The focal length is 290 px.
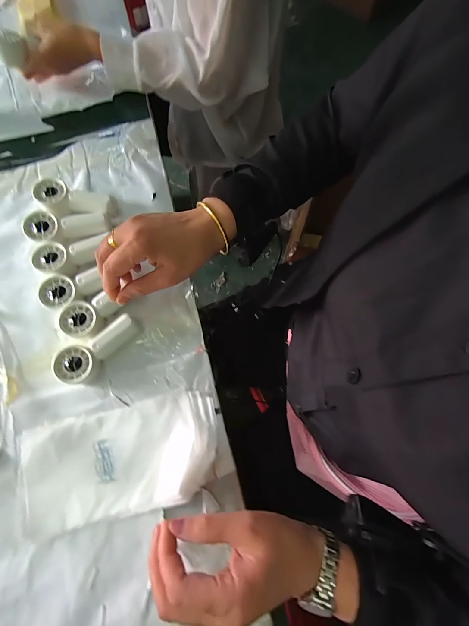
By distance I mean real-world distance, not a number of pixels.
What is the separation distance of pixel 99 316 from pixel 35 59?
437 millimetres

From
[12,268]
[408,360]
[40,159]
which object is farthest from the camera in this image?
[40,159]

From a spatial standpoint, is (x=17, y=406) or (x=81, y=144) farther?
(x=81, y=144)

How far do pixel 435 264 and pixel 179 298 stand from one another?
0.315 metres

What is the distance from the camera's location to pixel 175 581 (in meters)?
0.221

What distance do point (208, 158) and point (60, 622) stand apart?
35.29 inches

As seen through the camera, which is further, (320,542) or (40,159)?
(40,159)

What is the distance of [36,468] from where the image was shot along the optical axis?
348mm

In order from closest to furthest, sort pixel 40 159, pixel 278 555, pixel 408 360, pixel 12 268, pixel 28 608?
pixel 408 360, pixel 278 555, pixel 28 608, pixel 12 268, pixel 40 159

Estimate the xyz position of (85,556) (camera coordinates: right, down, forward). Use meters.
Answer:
(-0.166, 0.271, 0.325)

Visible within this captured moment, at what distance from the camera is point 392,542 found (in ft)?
0.891

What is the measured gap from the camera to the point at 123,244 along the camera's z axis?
285 mm

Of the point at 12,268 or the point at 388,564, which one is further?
the point at 12,268

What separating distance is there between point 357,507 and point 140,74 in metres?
0.672

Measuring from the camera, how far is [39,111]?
1.625 ft

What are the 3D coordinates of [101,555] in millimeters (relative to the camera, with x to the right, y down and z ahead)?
(-149, 271, 326)

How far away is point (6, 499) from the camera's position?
1.115ft

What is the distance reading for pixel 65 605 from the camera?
31.2 centimetres

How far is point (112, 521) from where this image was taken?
334mm

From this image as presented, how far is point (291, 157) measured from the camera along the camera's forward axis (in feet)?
1.022

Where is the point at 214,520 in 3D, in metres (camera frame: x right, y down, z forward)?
(-0.017, 0.175, 0.246)

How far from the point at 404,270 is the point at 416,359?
52 millimetres
